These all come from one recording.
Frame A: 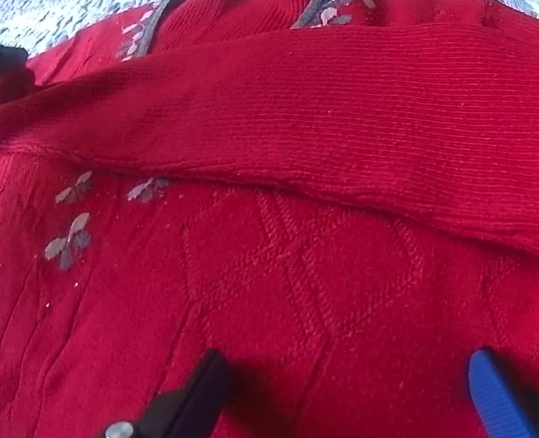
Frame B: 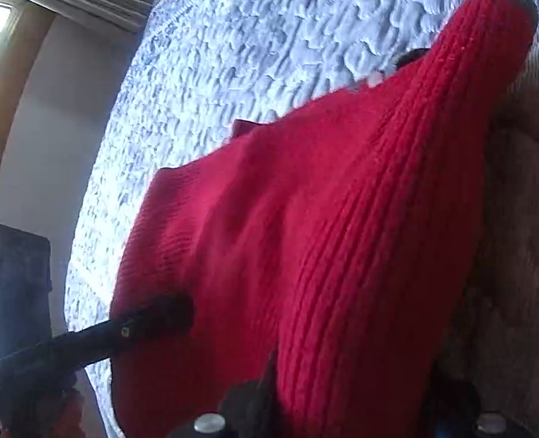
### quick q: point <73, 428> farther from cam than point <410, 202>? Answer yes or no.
yes

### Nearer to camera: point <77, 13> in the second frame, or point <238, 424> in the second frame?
point <238, 424> in the second frame

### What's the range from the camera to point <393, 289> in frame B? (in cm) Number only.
8.8

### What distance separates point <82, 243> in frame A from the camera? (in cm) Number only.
17.3

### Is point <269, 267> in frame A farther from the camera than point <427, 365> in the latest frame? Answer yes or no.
yes

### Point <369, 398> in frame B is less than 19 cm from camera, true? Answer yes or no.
yes

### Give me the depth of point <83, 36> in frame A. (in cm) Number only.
32.4

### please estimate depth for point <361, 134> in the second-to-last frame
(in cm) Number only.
14.6

